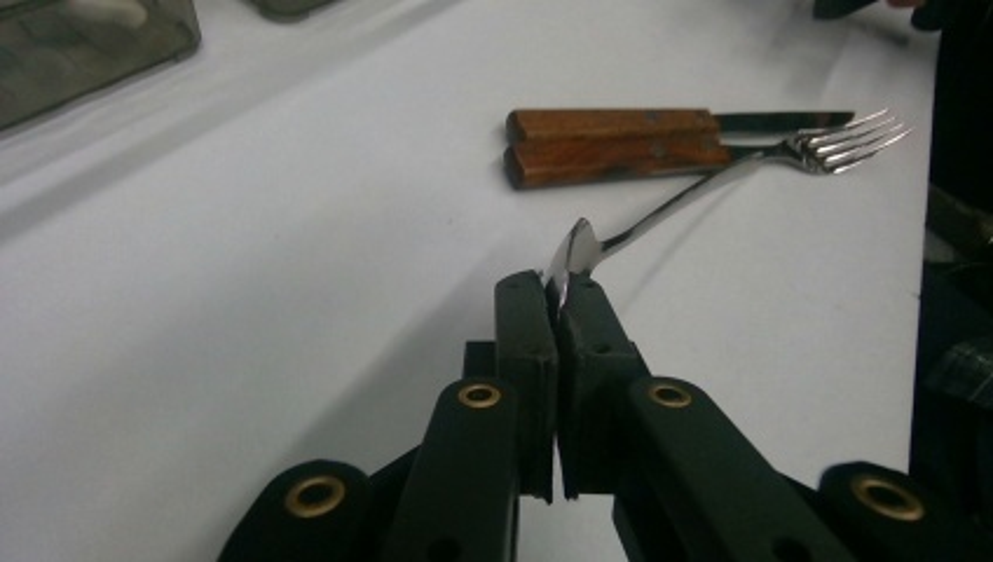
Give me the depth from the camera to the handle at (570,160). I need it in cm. 18.7cm from the camera.
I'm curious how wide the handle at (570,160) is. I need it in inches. I'd say 0.6in.
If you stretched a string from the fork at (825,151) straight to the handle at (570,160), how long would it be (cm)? It comes to 14.3cm.
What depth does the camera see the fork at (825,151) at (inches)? Approximately 9.5in.
